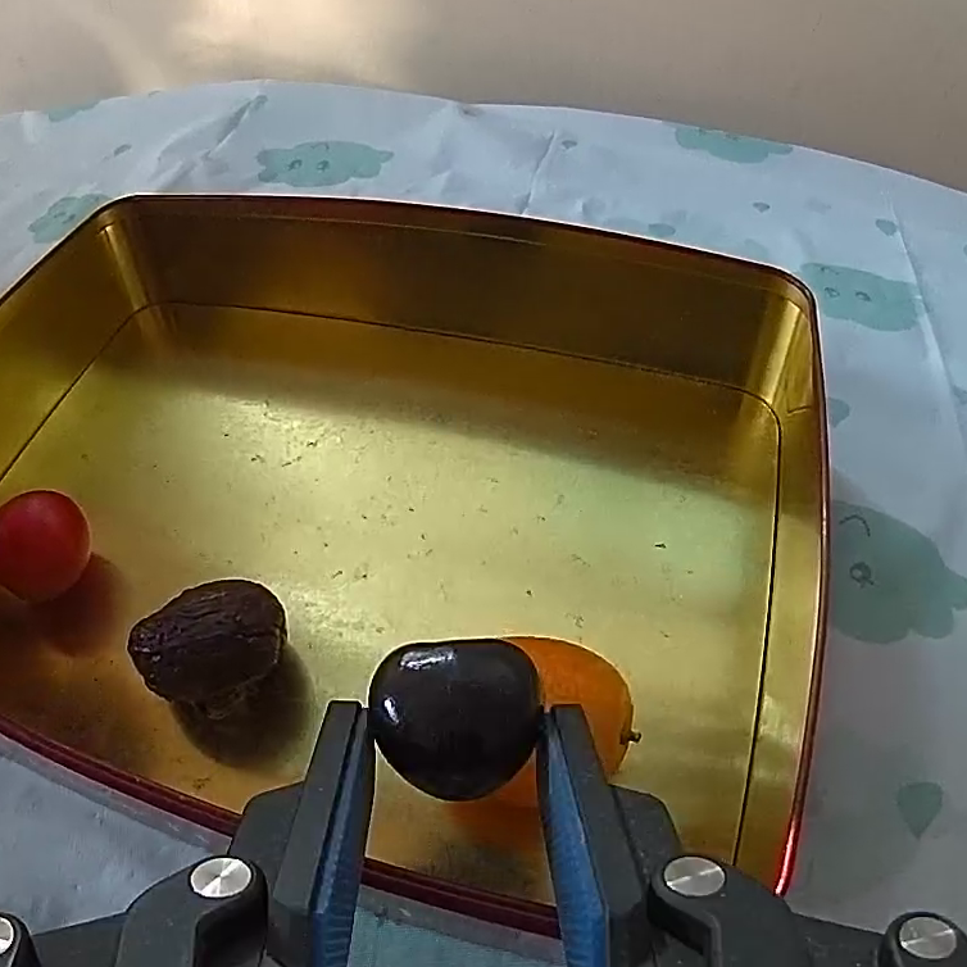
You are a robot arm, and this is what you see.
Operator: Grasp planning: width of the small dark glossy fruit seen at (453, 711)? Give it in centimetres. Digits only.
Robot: 2.5
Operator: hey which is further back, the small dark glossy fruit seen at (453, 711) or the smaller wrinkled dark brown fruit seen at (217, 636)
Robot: smaller wrinkled dark brown fruit
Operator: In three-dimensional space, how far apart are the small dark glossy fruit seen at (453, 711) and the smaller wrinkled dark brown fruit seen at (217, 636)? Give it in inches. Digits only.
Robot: 2.8
